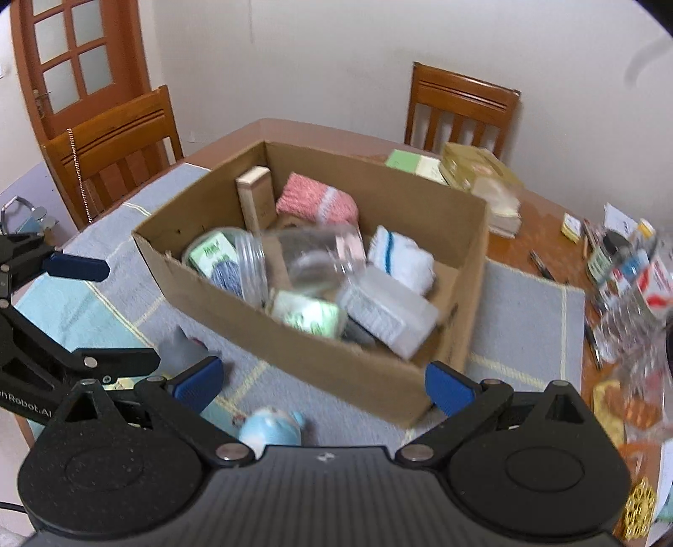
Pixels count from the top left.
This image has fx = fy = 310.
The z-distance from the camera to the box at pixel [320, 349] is 190 millimetres.
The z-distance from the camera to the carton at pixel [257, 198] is 363 millimetres.
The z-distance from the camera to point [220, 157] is 567 millimetres.
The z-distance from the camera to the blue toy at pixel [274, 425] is 204 millimetres.
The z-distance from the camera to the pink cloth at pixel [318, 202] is 318 millimetres.
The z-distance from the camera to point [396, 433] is 240 millimetres.
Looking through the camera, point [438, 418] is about 247 millimetres away.
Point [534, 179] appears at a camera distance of 925 millimetres.
